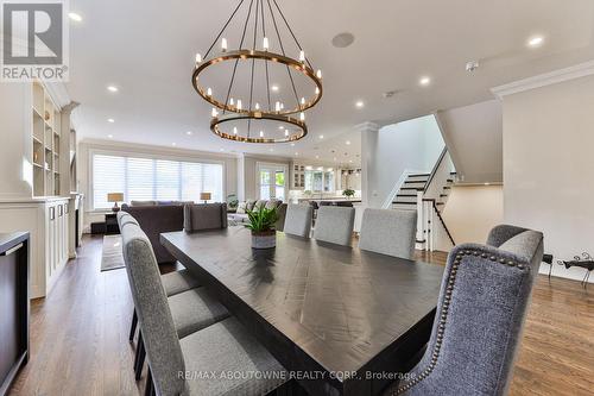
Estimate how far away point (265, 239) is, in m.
1.916
